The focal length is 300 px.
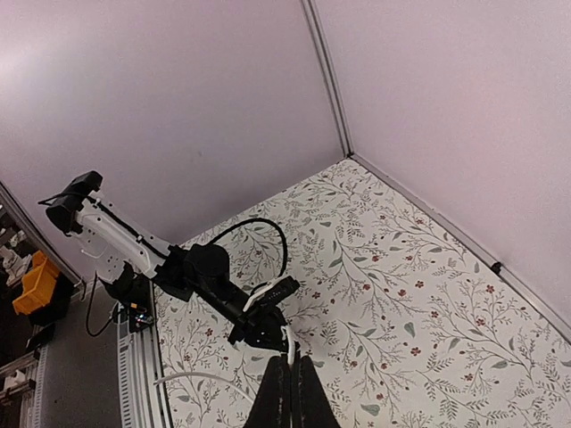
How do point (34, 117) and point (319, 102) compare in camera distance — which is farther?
point (319, 102)

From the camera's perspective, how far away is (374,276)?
602 millimetres

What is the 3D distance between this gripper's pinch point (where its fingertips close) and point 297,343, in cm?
48.4

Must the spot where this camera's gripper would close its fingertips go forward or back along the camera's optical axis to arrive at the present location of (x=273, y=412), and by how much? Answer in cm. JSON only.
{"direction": "back", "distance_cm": 3.1}

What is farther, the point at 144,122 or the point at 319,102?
the point at 319,102

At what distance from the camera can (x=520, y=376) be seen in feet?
1.13

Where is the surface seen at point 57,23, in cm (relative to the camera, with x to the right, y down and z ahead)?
(-56.8, -46.7, 50.2)

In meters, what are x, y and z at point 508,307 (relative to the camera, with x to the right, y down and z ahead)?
(0.410, 0.176, 0.442)

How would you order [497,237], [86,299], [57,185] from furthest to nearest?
[86,299] → [57,185] → [497,237]

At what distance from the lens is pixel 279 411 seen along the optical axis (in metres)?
0.06

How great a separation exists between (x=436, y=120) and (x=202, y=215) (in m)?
0.72

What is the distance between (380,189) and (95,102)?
79.8cm

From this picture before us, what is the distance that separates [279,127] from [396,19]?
19.10 inches

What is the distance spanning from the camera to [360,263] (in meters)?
0.64

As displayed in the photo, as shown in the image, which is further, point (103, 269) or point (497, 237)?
point (103, 269)

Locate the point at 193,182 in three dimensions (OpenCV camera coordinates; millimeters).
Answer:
(-279, -89, 877)

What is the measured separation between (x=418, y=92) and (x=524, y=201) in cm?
29.4

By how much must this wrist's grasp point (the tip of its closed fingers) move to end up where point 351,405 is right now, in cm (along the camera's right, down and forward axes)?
(10.4, 26.5, 33.0)

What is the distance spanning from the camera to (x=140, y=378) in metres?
0.56

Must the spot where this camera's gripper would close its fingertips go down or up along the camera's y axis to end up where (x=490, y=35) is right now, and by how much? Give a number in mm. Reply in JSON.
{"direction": "up", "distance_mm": 306}

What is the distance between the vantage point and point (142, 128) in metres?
0.74

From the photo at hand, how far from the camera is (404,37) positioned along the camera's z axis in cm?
49.0

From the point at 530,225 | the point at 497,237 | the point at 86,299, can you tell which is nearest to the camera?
the point at 530,225

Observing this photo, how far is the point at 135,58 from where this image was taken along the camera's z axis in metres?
0.64

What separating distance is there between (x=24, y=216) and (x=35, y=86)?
15.54 inches

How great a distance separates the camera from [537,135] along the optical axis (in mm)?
327

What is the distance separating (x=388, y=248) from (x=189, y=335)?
488 mm
